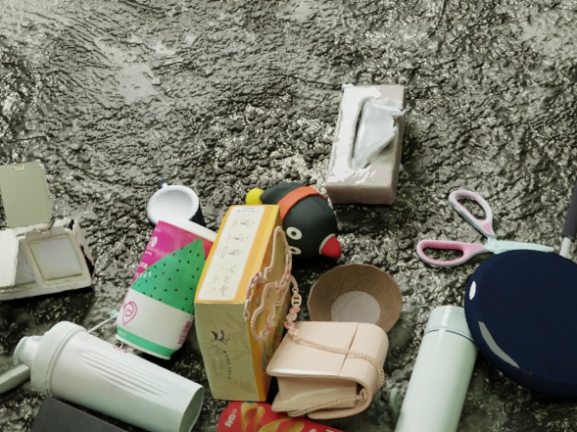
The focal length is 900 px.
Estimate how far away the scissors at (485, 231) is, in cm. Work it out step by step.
Edges: (415, 249), (555, 249)
True size across the view ~ 18.0 cm
Apparent size = 555 - 415 = 140 px
Depth = focal length * true size / apparent size = 900 * 18.0 / 140 = 115.7 cm
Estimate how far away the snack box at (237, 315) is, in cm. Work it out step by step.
Edges: (266, 204), (219, 400)
True size across the view ~ 23.5 cm
Apparent size = sqrt((266 - 219)**2 + (400 - 204)**2) = 202 px
Depth = focal length * true size / apparent size = 900 * 23.5 / 202 = 104.7 cm
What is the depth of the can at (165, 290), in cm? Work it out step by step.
Edges: (194, 222), (141, 352)
True size across the view ~ 17.3 cm
Apparent size = sqrt((194 - 141)**2 + (352 - 222)**2) = 140 px
Depth = focal length * true size / apparent size = 900 * 17.3 / 140 = 111.2 cm
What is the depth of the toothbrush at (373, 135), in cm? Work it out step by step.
Edges: (380, 92), (352, 169)
True size across the view ~ 11.7 cm
Apparent size = sqrt((380 - 352)**2 + (169 - 92)**2) = 82 px
Depth = focal length * true size / apparent size = 900 * 11.7 / 82 = 128.4 cm
